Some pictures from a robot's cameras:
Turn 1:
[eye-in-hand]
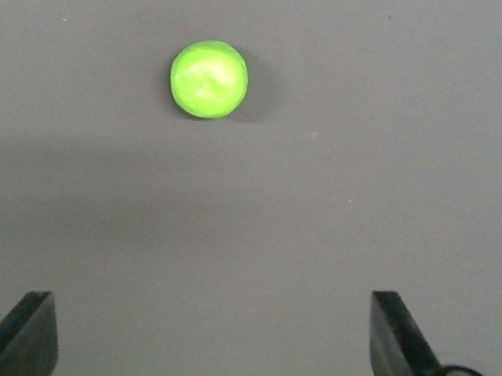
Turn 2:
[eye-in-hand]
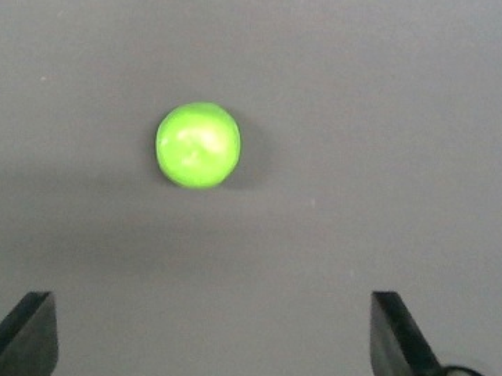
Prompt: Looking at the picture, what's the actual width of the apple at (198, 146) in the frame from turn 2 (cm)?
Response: 7.6

